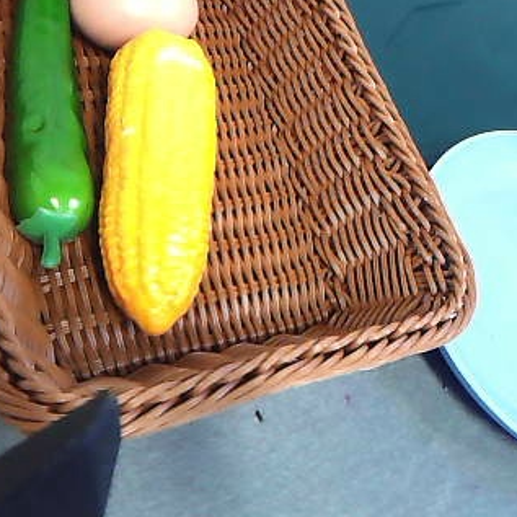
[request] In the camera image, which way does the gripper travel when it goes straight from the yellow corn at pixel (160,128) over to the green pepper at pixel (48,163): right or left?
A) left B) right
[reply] A)
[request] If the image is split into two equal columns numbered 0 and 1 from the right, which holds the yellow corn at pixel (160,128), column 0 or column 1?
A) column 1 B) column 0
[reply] A)
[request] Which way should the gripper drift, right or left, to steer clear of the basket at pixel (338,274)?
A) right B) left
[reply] B)
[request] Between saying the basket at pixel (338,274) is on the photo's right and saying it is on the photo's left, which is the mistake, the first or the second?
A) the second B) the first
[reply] A)
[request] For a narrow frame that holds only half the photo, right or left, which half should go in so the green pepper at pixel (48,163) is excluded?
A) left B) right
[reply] B)
